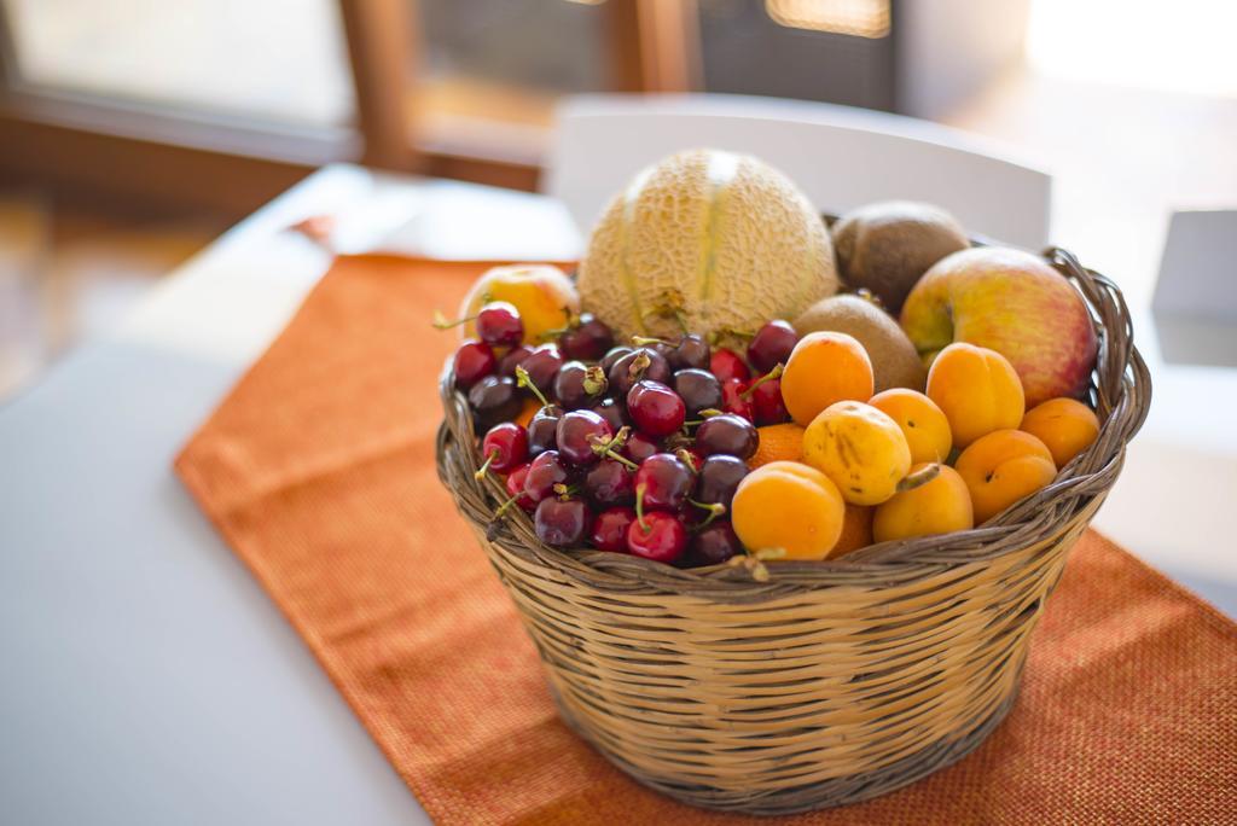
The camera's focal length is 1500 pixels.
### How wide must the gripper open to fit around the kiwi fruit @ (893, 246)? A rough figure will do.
5 cm

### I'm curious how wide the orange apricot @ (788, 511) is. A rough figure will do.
4 cm

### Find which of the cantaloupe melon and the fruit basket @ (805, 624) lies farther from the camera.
the cantaloupe melon

